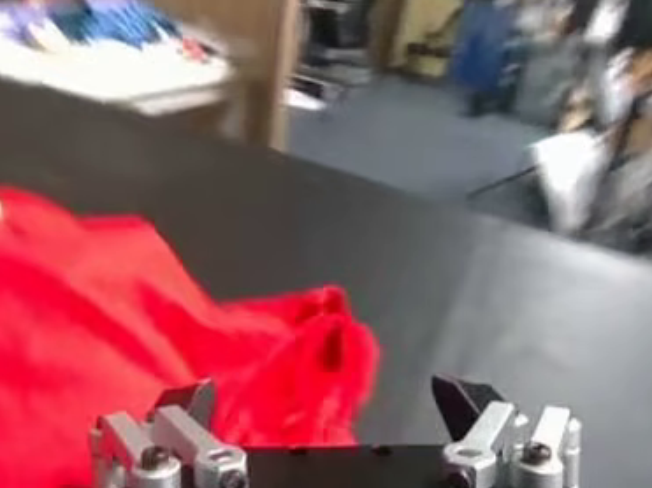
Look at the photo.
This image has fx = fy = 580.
Depth of point column 642, row 323 from the viewer?
Answer:
approximately 384 mm
Point column 341, row 274 is how far from the camera?
Answer:
approximately 428 mm
Which object has the greater depth, point column 255, row 41 or point column 174, row 204?
Answer:
point column 255, row 41
